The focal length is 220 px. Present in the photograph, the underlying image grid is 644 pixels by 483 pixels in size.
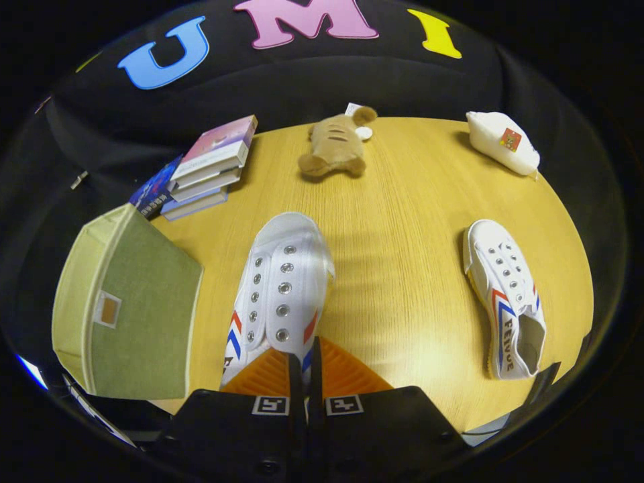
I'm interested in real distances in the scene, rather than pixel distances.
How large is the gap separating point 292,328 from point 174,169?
51.9cm

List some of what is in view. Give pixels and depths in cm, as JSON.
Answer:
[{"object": "table", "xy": [408, 267], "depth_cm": 27.1}]

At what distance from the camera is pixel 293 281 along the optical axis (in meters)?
0.145

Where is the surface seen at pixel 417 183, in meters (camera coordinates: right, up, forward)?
(0.167, 0.116, 0.347)

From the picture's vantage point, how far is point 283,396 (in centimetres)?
7.1

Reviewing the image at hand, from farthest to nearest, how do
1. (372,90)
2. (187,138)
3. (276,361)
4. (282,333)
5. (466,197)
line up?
(187,138) > (372,90) > (466,197) > (282,333) > (276,361)

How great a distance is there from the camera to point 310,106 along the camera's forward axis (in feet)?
1.776

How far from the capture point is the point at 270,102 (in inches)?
20.38

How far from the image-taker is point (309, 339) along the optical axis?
0.122 m

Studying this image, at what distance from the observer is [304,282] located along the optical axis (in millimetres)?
143

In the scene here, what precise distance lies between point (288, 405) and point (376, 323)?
0.202 metres

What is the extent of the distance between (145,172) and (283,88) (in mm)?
713

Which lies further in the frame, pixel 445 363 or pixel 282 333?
pixel 445 363

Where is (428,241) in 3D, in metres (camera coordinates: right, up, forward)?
(0.150, 0.002, 0.286)

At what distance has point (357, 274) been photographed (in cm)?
28.2

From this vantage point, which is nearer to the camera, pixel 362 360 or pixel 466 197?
pixel 362 360

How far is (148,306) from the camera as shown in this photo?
7.80 inches

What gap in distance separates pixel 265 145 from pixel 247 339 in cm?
54.5
